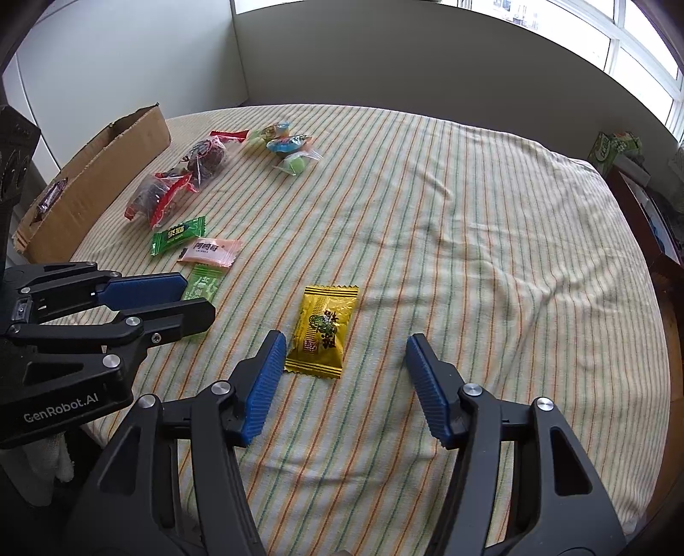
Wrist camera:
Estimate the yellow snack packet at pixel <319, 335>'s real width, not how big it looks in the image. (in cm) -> 2.4 centimeters
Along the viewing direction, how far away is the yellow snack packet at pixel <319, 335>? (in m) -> 0.120 meters
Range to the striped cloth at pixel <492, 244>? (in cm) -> 15.9 centimeters
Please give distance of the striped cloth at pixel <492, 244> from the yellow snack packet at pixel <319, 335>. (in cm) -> 12.9 centimeters
